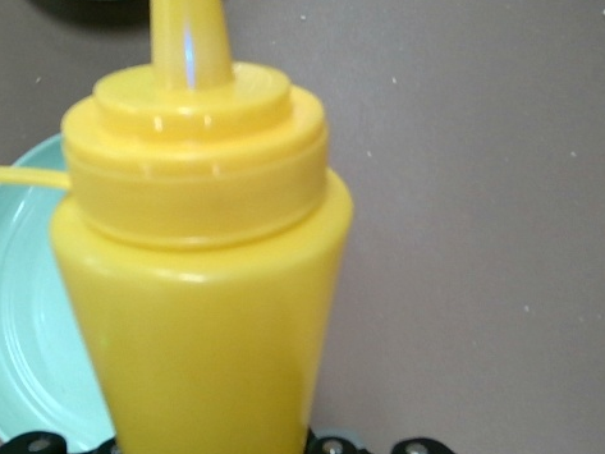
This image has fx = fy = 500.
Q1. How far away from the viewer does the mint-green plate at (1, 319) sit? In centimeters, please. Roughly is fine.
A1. About 29 cm.

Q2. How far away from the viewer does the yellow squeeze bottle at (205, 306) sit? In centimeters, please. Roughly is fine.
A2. About 6 cm.

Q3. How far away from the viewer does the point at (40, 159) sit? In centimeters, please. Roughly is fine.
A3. About 29 cm.

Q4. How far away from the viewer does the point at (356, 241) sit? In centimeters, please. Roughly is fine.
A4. About 28 cm.

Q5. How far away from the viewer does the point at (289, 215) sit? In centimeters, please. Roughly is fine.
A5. About 7 cm.

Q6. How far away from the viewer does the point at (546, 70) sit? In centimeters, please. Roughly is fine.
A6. About 28 cm.

